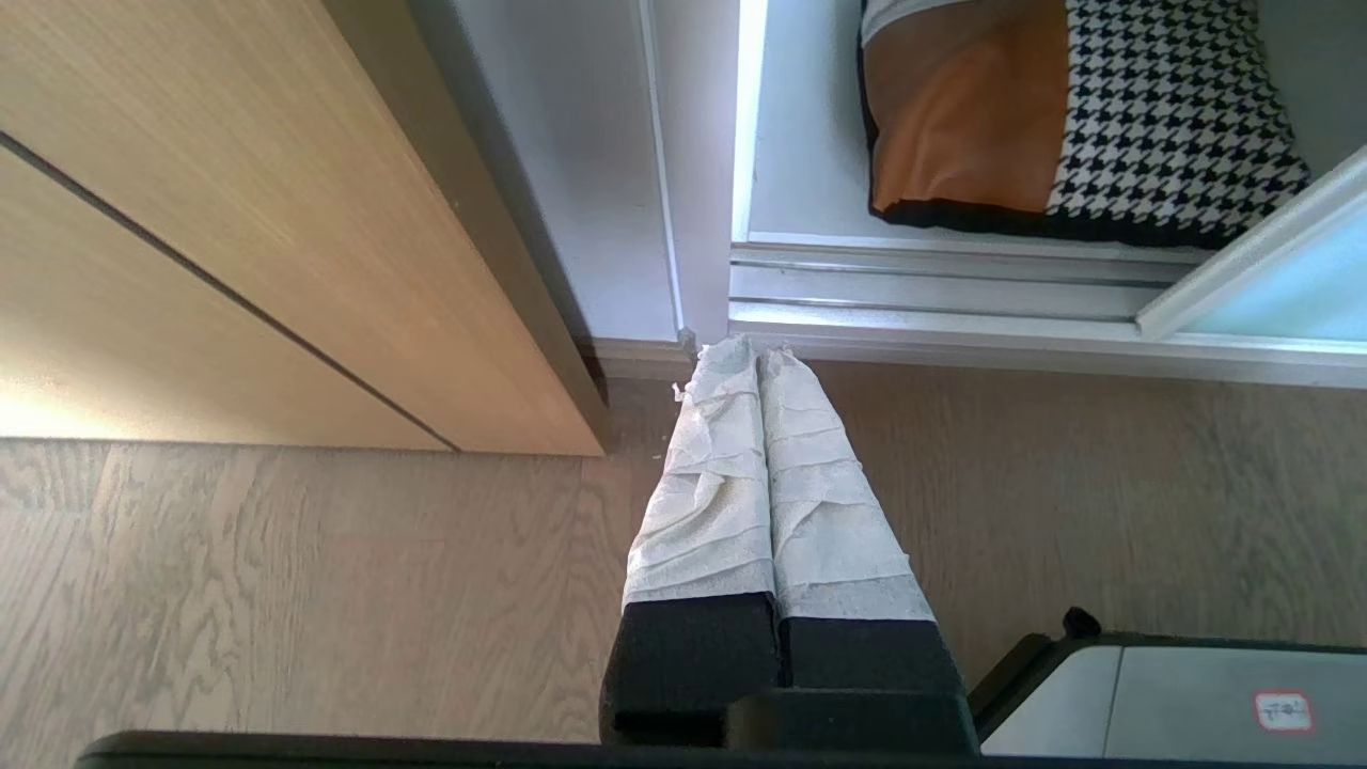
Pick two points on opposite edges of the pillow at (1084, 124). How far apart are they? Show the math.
Real span: about 37.3 cm
Endpoints: (866, 124), (1289, 124)
Span in pixels = 1289 - 866 = 423 px
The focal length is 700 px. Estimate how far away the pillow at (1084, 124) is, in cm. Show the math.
Depth = focal length * real span / span in pixels = 700 * 37.3 / 423 = 61.7 cm
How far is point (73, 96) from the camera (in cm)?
23.3
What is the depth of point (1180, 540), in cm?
68.6
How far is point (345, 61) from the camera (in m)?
0.214
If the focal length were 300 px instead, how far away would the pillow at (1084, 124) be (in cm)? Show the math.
Depth = focal length * real span / span in pixels = 300 * 37.3 / 423 = 26.5 cm
